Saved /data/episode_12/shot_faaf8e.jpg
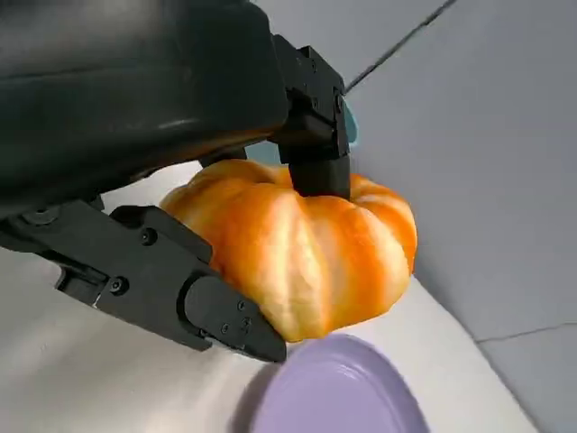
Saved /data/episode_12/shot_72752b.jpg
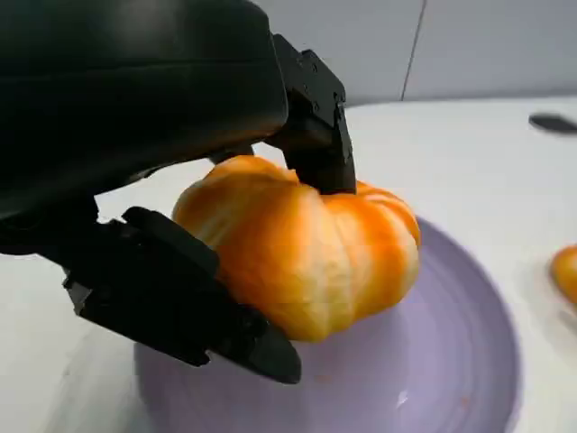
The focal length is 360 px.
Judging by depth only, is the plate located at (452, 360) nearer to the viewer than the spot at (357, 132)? yes
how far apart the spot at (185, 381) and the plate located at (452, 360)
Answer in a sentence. Measured point to point, the spot at (185, 381) and the plate located at (452, 360) are 0.136 m apart.
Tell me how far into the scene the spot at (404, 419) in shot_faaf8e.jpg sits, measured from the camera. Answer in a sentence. The depth of the spot at (404, 419) in shot_faaf8e.jpg is 0.301 m.
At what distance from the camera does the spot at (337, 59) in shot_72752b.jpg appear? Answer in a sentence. The camera sees the spot at (337, 59) in shot_72752b.jpg at a depth of 0.382 m.
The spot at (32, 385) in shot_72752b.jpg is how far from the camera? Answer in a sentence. From the look of it, the spot at (32, 385) in shot_72752b.jpg is 0.182 m from the camera.
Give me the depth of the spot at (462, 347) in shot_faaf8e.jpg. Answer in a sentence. From the lens, the spot at (462, 347) in shot_faaf8e.jpg is about 0.452 m away.
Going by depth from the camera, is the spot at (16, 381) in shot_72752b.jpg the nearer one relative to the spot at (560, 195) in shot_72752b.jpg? yes
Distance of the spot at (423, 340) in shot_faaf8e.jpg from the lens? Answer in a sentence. The spot at (423, 340) in shot_faaf8e.jpg appears at a camera distance of 0.397 m.
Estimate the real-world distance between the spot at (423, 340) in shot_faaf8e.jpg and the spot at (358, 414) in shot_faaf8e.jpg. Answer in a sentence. The actual distance between the spot at (423, 340) in shot_faaf8e.jpg and the spot at (358, 414) in shot_faaf8e.jpg is close to 0.155 m.
